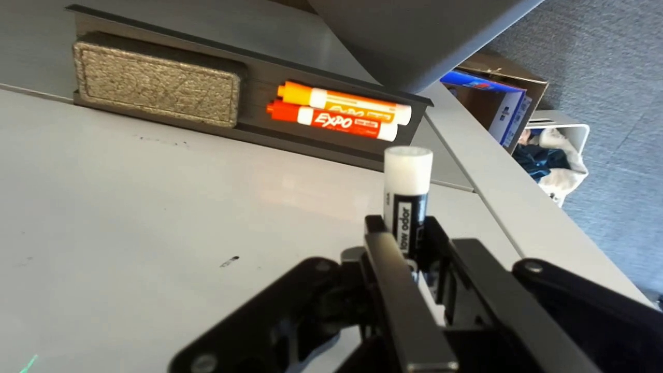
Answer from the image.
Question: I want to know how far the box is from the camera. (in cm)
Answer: 111.9cm

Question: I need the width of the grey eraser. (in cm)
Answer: 5.6cm

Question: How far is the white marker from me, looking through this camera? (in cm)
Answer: 14.3cm

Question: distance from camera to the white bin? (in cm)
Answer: 131.2cm

